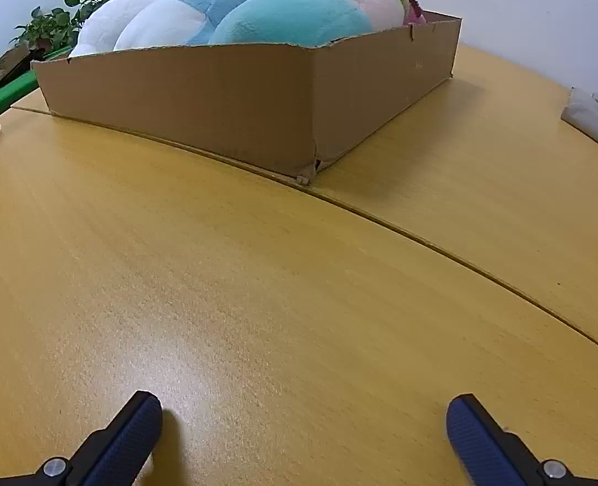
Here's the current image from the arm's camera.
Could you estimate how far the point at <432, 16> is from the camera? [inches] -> ~13.3 inches.
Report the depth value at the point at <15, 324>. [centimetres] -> ~13.4 centimetres.
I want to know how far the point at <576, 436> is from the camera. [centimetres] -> ~9.0 centimetres.
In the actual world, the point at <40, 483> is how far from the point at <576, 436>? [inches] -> ~7.4 inches.
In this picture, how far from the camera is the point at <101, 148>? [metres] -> ~0.256 metres.
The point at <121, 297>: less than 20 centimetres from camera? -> Yes.
